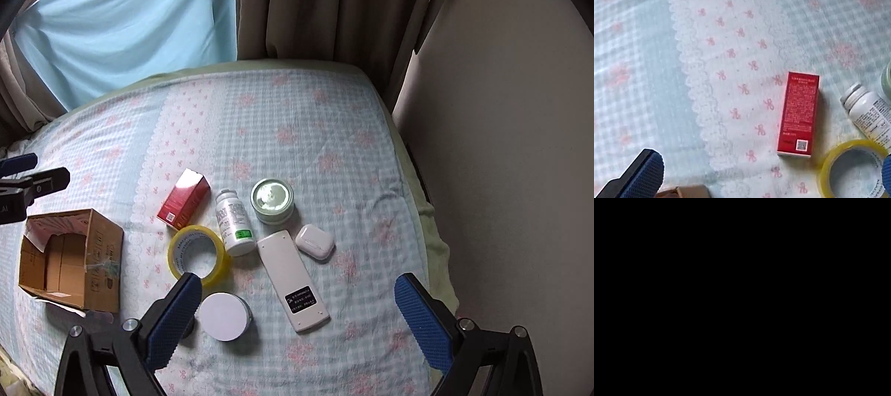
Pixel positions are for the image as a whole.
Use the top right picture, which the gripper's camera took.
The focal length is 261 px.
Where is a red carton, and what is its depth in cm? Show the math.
Pixel: (799, 114)
Endpoints: (793, 155), (804, 73)
Span in the image = sqrt((804 - 793)^2 + (155 - 73)^2) = 83 px
True span ≈ 10.8 cm
Distance = focal length * true span / span in the image = 261 * 10.8 / 83 = 34.0 cm
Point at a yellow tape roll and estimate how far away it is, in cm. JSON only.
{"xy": [854, 176], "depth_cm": 32.6}
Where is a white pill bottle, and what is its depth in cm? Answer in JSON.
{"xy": [876, 119], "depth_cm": 32.3}
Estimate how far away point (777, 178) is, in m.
0.332
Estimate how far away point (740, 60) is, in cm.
39.4
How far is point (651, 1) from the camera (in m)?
0.445
